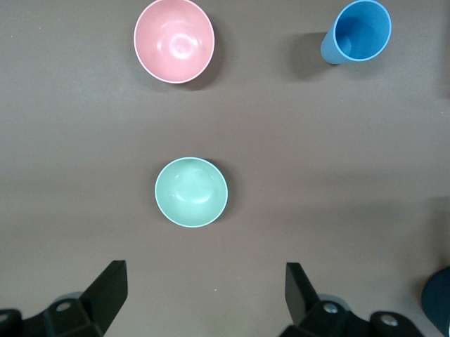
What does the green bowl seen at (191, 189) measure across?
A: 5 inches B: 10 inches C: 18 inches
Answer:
A
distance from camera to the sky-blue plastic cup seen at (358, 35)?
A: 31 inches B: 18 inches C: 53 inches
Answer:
B
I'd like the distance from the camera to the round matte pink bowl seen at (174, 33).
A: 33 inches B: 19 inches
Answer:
B
